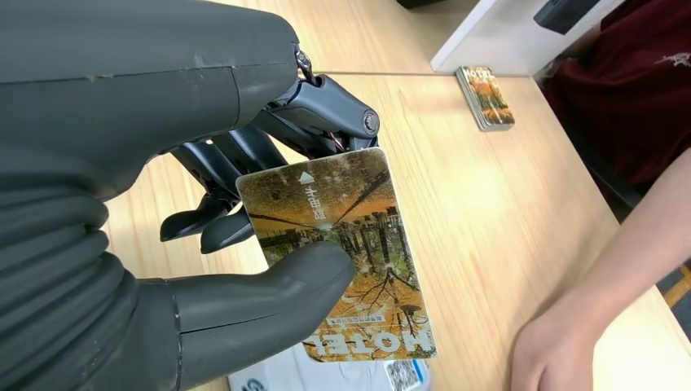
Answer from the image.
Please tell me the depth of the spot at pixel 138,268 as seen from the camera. Approx. 0.223 m.
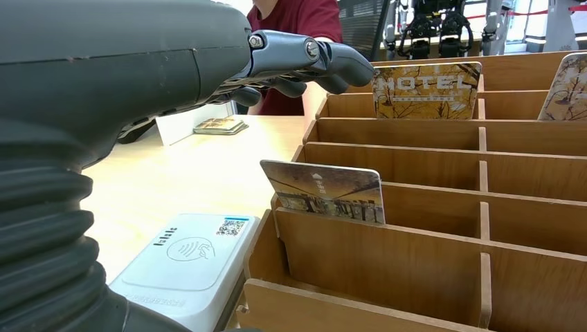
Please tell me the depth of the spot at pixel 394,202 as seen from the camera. Approx. 0.140 m.
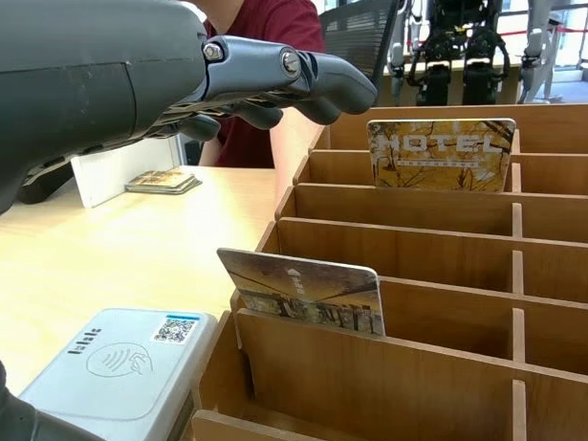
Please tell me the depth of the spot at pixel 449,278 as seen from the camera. Approx. 0.158 m.
